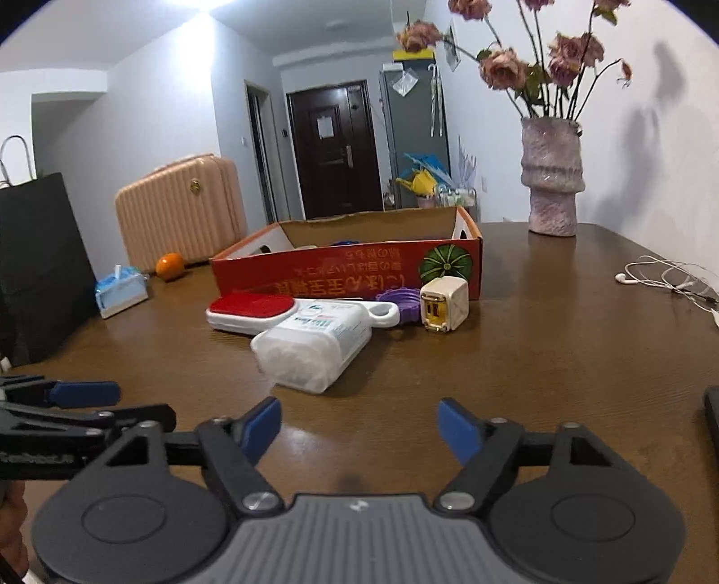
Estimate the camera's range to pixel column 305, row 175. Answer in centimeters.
463.4 cm from the camera.

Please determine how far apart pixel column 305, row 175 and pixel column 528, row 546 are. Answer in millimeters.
Just about 5177 mm.

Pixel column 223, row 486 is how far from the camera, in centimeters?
The depth is 6.5 cm.

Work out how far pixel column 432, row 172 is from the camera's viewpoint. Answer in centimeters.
It's roughly 253.1 cm from the lens.

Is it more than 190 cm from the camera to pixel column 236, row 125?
Yes

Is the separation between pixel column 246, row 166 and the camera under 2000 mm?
No

